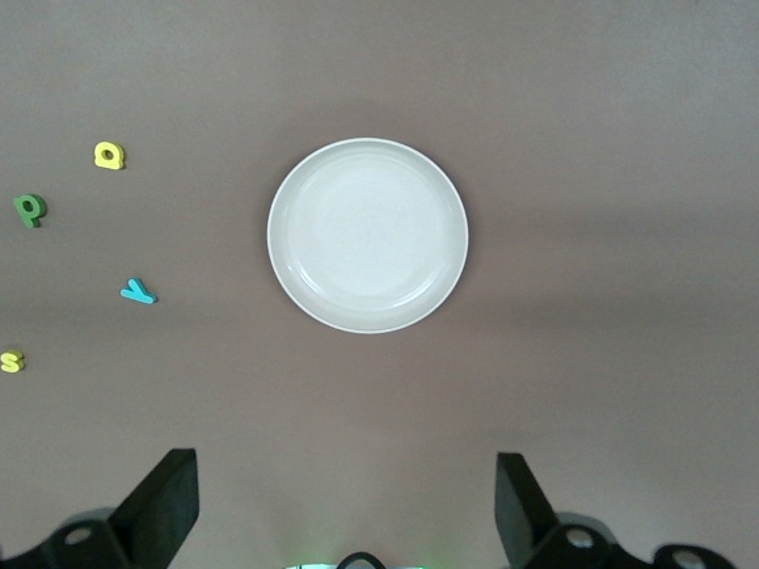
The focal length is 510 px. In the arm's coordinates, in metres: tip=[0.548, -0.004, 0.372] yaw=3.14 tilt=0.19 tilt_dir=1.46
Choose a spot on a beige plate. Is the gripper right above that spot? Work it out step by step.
Beige plate: at (367, 236)
Where the gripper would land: (377, 229)
Gap right in the image ≈ -0.010 m
Gap up in the image ≈ -0.008 m
Image right, in the arm's axes = (cos(yaw), sin(yaw)) = (cos(3.14), sin(3.14)) = (-1.000, 0.002)
Image up, in the arm's axes = (-sin(yaw), cos(yaw)) = (-0.002, -1.000)
Move = gap right × image right + gap up × image up = -0.010 × (-1.000, 0.002) + (-0.008) × (-0.002, -1.000) = (0.010, 0.008) m
Goal = tip + move = (0.548, -0.004) + (0.010, 0.008) = (0.558, 0.004) m
Length of the move = √(0.010² + 0.008²) = 0.013 m
Lined up (within 0.02 m)? 0.013 < 0.02, so yes
